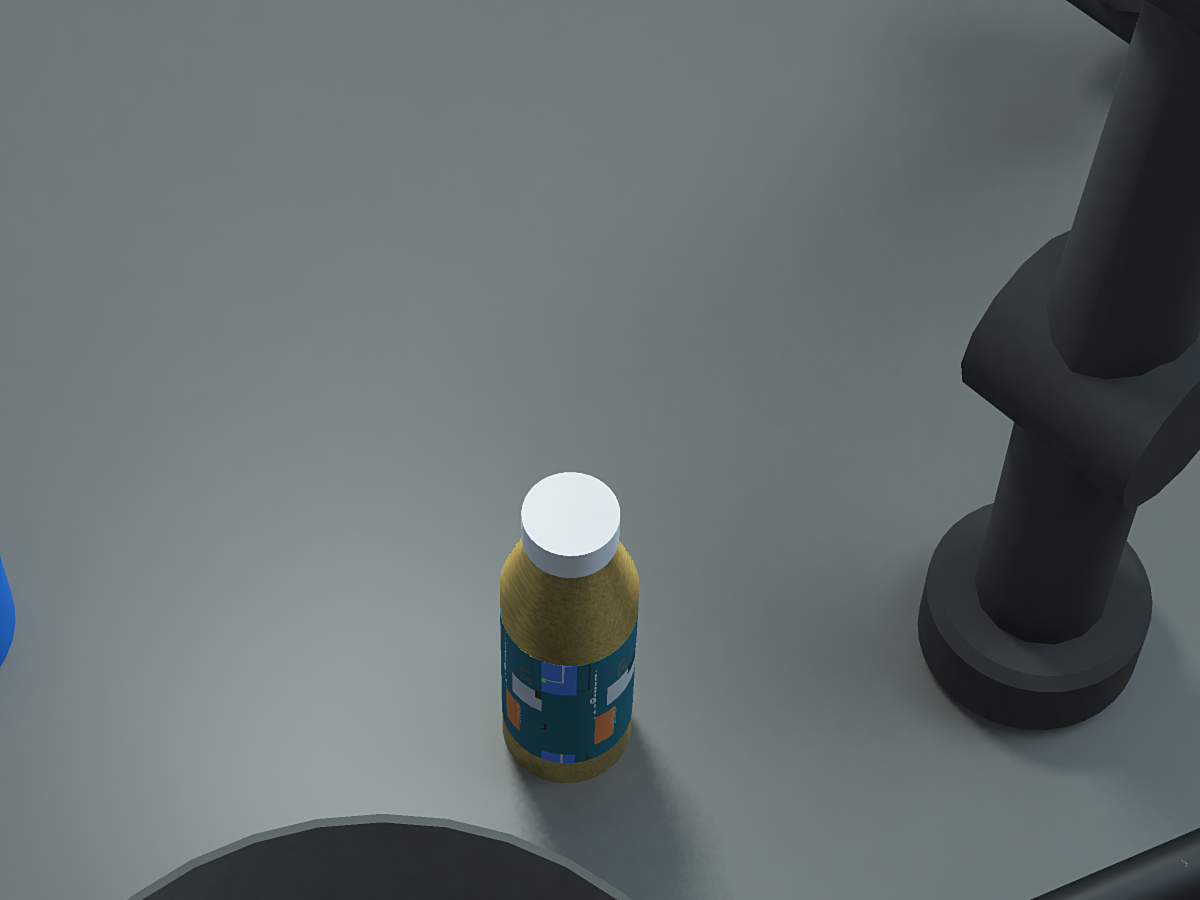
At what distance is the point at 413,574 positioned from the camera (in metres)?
1.01

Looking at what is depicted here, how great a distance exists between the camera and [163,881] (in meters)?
0.90

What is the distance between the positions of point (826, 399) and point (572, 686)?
0.647 ft

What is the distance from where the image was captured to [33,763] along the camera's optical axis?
3.179 feet

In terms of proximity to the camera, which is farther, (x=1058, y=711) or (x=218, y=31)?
(x=218, y=31)

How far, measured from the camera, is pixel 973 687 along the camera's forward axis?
970 millimetres

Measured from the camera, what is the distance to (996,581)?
0.95 meters

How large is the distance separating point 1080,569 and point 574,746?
6.93 inches

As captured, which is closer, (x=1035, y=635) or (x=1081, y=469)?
(x=1081, y=469)

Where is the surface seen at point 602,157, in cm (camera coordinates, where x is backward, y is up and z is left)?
(-112.0, 11.5, -0.1)

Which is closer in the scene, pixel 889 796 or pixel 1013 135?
pixel 889 796

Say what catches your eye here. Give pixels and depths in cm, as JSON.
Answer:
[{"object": "bottle", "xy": [568, 632], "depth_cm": 88.6}]

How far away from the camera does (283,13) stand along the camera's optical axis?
115.8 cm

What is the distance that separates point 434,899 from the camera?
922mm

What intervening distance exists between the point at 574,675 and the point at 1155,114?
0.27 m

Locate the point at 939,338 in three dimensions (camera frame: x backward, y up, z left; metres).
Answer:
(-1.074, 0.042, -0.128)

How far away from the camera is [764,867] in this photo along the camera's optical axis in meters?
0.95

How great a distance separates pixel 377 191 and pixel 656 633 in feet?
0.73
